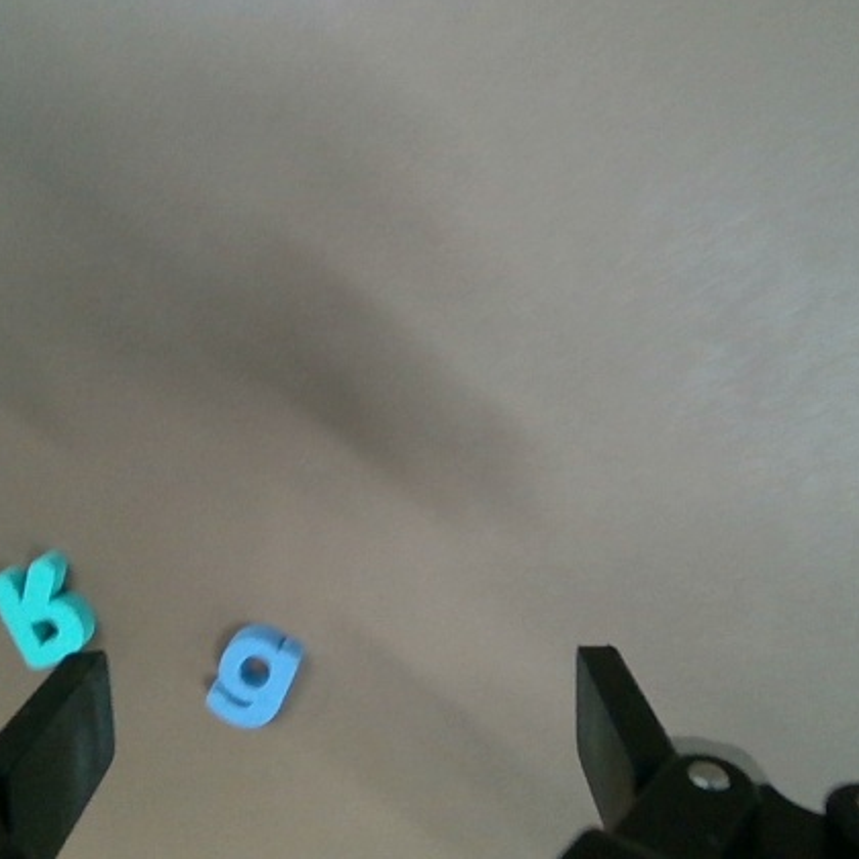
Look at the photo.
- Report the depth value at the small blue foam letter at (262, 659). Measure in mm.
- 257 millimeters.
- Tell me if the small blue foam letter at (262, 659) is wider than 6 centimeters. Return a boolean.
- False
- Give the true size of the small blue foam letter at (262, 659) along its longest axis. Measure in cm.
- 3.4 centimeters.
